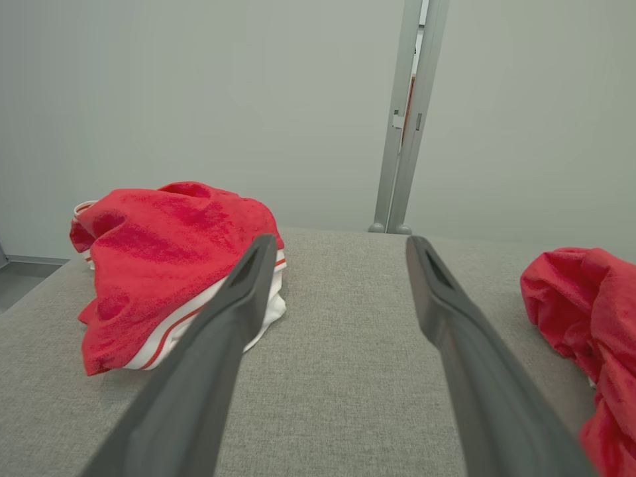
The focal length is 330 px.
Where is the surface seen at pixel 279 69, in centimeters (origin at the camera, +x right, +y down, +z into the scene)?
(-7.6, -33.4, 63.1)

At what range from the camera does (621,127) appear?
0.65m

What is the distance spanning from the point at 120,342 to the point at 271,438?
4.57 inches

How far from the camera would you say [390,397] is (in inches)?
9.20

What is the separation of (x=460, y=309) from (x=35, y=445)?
0.27 m

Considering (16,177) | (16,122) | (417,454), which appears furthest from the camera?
(16,177)

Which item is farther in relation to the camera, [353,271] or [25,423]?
[353,271]

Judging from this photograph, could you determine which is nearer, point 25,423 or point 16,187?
point 25,423

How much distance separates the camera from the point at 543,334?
28.1cm

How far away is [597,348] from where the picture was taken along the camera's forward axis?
21.8cm

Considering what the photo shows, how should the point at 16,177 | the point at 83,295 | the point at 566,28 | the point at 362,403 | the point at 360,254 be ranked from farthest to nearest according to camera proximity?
the point at 16,177
the point at 566,28
the point at 360,254
the point at 83,295
the point at 362,403

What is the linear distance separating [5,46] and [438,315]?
3.106 feet

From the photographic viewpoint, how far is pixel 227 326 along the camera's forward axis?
0.08 m

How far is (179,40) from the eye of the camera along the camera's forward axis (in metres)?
0.61

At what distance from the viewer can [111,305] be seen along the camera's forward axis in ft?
0.72

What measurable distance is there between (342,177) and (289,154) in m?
0.13

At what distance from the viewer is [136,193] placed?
0.928 feet

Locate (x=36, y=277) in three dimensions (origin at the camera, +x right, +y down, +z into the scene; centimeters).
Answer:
(-76.3, 10.6, 88.8)

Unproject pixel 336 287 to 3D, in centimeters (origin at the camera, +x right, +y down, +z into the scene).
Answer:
(2.0, 5.1, 33.9)

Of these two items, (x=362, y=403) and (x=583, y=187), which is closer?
(x=362, y=403)

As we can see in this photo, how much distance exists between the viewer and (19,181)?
0.77 m

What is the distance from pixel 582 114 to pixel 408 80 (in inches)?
14.94

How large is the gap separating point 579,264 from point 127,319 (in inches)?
13.09
